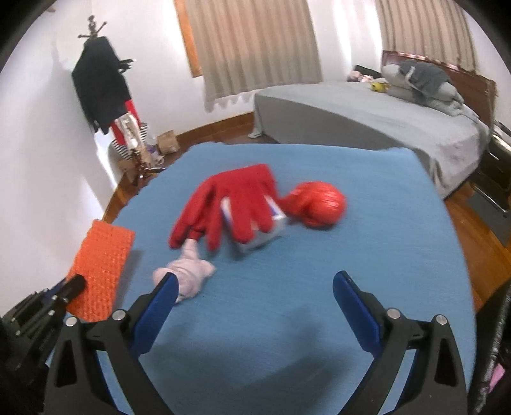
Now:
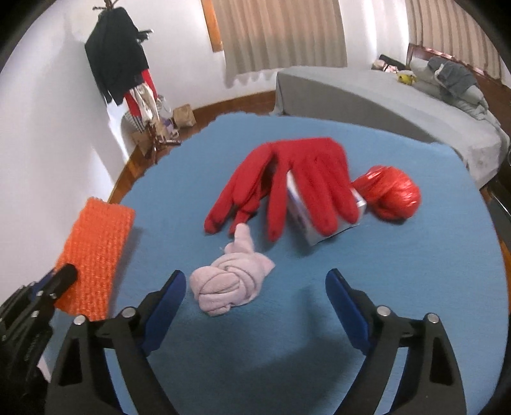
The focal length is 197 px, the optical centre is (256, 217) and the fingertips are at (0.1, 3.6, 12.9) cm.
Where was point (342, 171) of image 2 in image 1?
[266, 192]
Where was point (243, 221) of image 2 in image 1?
[194, 237]
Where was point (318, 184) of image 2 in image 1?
[242, 205]
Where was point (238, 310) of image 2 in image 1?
[187, 301]
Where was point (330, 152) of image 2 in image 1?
[258, 177]
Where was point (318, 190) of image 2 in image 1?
[241, 210]
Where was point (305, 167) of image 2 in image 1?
[235, 193]
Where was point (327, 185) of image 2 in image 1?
[249, 205]
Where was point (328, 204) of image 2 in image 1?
[248, 220]
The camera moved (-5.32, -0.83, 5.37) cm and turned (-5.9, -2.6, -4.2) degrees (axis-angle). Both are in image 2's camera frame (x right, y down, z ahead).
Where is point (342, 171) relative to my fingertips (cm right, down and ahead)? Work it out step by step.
Same point in image 1: (266, 192)
Lens distortion: too large to triangulate
Depth ≈ 15.1 cm
Right of the camera ≈ 7.3 cm
Down from the camera ≈ -3.9 cm
From the fingertips = (right, down, depth) − fingertips = (7.3, -3.9, 15.1) − (0.1, 3.6, 12.9) = (7.2, -7.5, 2.2) cm
Between the fingers? no
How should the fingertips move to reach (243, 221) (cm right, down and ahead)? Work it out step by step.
Same point in image 1: (194, 237)
Lens distortion: small
Without the rotation = (194, 237) rotated by (5.9, 2.6, 4.2) degrees = (203, 212)
Shift in x = 203 − 243 = -40 px
Pixels from centre = 203 − 256 = -53 px
Depth = (focal length × move right − pixels from centre × move ahead) ÷ shift = (197 × (-5.32) − (-53) × 5.37) ÷ (-40) = (-1048.04 − (-284.61)) ÷ (-40) = -763.43 ÷ (-40) = 19.1 cm
Right of the camera = (x − centre x) × depth ÷ focal length = (243 − 256) × 19.1 ÷ 197 = -1.3 cm
Down from the camera = (y − centre y) × depth ÷ focal length = (221 − 217) × 19.1 ÷ 197 = 0.4 cm
From the fingertips = (right, down, depth) − fingertips = (-1.3, 0.4, 19.1) − (0.1, 3.6, 12.9) = (-1.4, -3.2, 6.2) cm
Between the fingers? no
